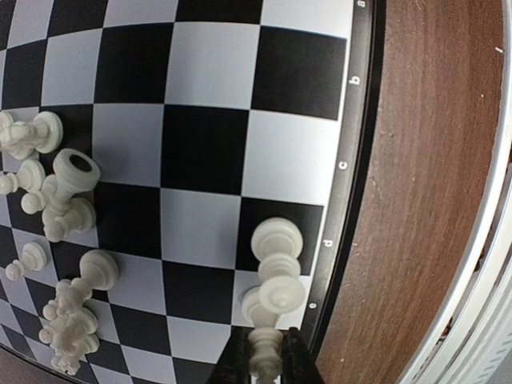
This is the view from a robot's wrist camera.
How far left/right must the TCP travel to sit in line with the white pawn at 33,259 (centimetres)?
Left: 12.0 cm
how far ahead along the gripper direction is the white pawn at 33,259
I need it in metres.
Approximately 0.016 m
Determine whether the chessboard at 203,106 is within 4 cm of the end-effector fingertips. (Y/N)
N
